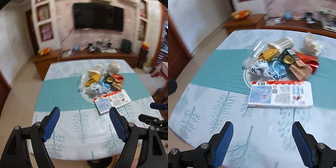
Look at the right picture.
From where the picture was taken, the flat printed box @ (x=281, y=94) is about 31 cm away.
